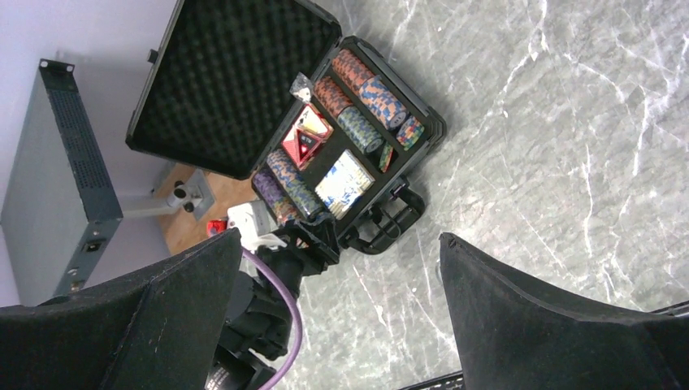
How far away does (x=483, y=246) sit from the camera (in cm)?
48.8

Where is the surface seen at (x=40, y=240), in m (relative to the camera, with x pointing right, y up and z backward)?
(-0.531, -0.080, -0.595)

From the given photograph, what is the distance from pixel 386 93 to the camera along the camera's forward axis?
484 millimetres

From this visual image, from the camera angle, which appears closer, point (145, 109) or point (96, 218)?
point (96, 218)

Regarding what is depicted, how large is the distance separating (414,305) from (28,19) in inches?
27.30

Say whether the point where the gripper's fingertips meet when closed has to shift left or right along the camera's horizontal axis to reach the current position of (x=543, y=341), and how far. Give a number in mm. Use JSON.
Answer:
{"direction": "right", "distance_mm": 43}

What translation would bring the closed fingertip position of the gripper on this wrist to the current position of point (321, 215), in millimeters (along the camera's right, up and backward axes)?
(-43, -18, -433)

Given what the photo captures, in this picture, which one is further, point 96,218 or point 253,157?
point 253,157

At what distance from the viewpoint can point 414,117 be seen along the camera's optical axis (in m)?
0.474

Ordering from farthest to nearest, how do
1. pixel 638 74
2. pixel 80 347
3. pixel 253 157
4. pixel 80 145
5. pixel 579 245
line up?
pixel 253 157 → pixel 80 145 → pixel 579 245 → pixel 638 74 → pixel 80 347

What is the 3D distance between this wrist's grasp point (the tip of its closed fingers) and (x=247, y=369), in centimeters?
30.7

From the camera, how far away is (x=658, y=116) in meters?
0.370

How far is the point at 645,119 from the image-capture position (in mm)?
377

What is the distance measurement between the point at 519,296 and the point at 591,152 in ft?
1.356

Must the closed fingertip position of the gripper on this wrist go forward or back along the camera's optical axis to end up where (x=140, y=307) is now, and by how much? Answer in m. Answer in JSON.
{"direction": "back", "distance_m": 0.070}

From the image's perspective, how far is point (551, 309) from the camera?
68mm

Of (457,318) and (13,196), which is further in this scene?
(13,196)

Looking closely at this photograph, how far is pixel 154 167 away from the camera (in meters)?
0.939

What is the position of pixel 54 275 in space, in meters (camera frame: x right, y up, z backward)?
(-0.475, -0.131, -0.559)

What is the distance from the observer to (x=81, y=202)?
1.532 ft

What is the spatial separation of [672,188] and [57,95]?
821 mm

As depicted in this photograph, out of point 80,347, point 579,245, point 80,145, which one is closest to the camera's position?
point 80,347

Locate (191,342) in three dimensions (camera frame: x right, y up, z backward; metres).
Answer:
(-0.048, -0.044, -0.104)

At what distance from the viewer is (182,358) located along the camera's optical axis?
0.325 ft

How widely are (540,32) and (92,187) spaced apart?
0.623 meters

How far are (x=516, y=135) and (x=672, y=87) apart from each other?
15.4 cm

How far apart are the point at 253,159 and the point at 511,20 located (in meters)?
0.470
